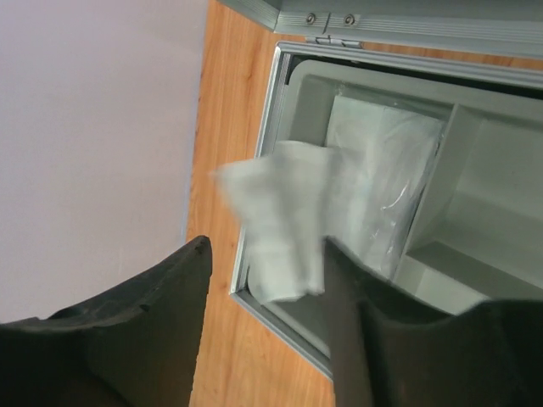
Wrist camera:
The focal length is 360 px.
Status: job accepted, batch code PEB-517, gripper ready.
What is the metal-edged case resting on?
It is resting on a surface with a wood-grain look.
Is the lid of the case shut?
No, the case is open.
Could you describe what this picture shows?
Dark gripper fingers reach over an open, metal-edged case with a grey divided insert, where a blurry white item is in front of a clear plastic packet with pale contents.
What margin of depth does the point at (277,220) have over pixel (349,337), in millimetres?
126
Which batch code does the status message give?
PEB-517
